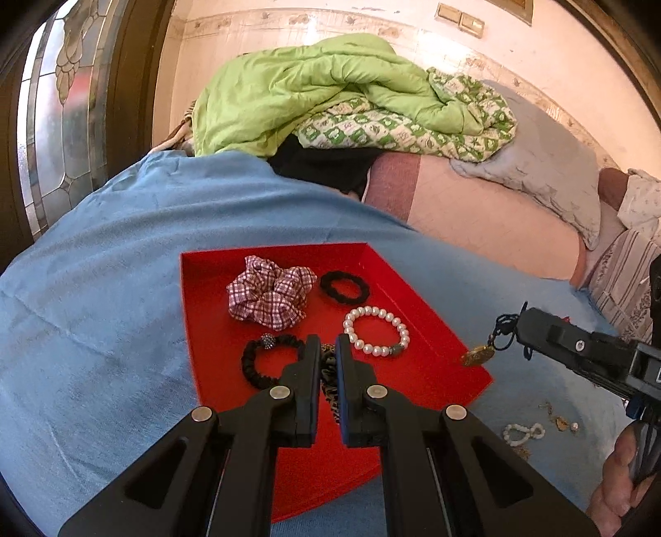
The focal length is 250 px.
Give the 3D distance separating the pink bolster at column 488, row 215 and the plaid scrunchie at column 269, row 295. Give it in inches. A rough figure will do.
The direct distance between the pink bolster at column 488, row 215 and the plaid scrunchie at column 269, row 295 works out to 22 inches.

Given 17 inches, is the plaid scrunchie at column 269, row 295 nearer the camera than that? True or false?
True.

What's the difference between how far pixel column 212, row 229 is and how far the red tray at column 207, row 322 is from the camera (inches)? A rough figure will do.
Relative to the red tray at column 207, row 322, pixel column 212, row 229 is further back by 4 inches.

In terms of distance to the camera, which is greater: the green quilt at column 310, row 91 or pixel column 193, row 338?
In this photo, of the green quilt at column 310, row 91 and pixel column 193, row 338, the more distant one is the green quilt at column 310, row 91.

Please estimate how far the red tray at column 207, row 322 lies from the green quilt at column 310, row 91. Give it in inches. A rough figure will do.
The 3D distance between the red tray at column 207, row 322 and the green quilt at column 310, row 91 comes to 22 inches.

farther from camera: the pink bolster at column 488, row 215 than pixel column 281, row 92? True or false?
True.

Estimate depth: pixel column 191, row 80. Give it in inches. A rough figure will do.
Pixel column 191, row 80 sits 26 inches from the camera.

